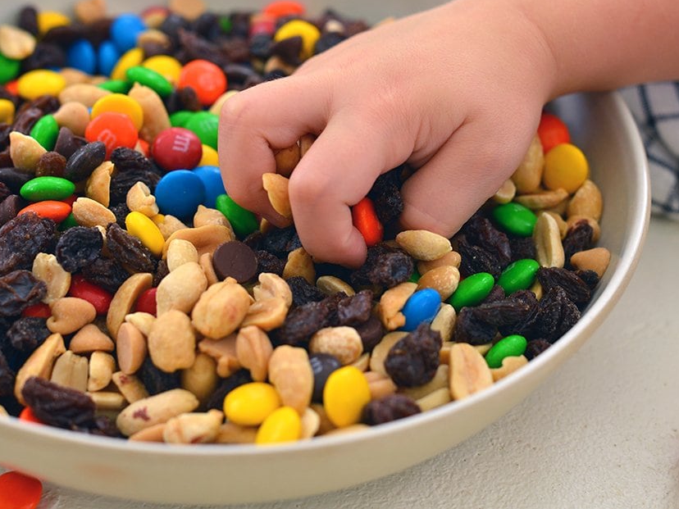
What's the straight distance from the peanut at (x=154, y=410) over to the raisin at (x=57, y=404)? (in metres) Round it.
Around 0.02 metres, point to point.

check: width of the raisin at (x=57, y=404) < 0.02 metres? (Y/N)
Y

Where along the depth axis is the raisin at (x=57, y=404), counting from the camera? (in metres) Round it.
Close to 0.28 metres.

